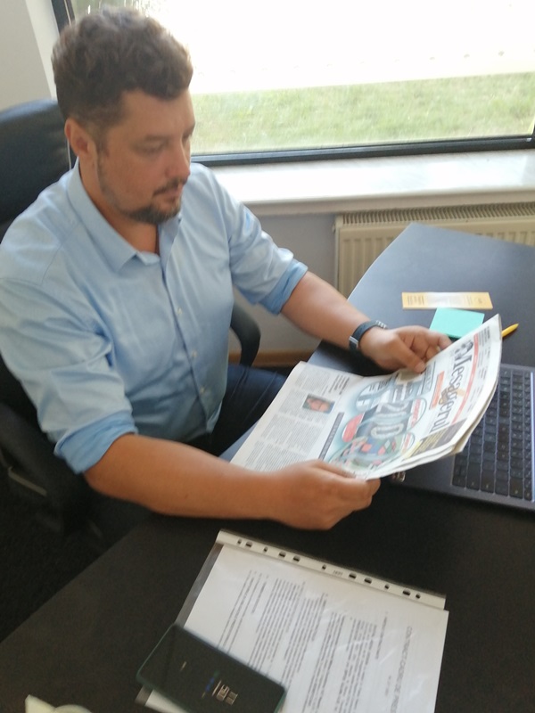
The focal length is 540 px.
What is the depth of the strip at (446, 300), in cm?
114.8
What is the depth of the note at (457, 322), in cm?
107.7
